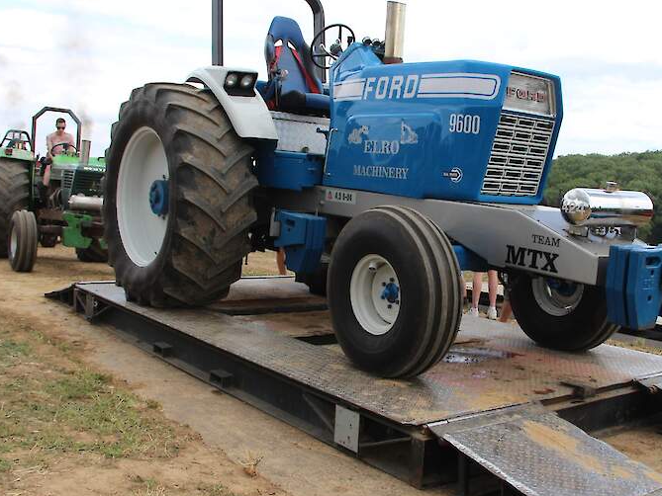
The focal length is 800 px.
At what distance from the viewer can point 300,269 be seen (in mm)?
5677

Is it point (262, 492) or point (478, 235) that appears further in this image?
point (478, 235)

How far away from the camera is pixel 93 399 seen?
4557mm

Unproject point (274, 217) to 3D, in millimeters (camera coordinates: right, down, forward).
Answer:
(-415, -224, 5939)

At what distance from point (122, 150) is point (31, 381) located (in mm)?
2490

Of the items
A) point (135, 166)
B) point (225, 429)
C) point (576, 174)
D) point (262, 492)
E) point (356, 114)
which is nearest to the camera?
point (262, 492)

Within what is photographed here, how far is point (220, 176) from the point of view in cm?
559

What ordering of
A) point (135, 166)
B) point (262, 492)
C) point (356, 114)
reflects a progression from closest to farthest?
point (262, 492) < point (356, 114) < point (135, 166)

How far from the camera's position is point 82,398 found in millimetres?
4588

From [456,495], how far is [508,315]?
440 centimetres

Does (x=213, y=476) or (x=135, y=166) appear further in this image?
(x=135, y=166)

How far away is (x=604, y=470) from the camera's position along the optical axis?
11.1 feet

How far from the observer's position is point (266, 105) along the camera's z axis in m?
6.31

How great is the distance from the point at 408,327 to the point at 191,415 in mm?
1324

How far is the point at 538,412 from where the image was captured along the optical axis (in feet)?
12.8

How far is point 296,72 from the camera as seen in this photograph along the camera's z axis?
668cm

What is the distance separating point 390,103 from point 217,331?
6.22 feet

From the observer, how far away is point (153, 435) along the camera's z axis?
157 inches

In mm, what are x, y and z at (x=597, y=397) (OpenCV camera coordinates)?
(1478, 833, 4367)

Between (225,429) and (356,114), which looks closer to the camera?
(225,429)

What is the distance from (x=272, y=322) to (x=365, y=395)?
6.94 ft

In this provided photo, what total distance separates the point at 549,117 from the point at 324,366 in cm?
212

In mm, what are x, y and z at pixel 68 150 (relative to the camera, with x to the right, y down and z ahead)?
(-3863, -1441, 12023)
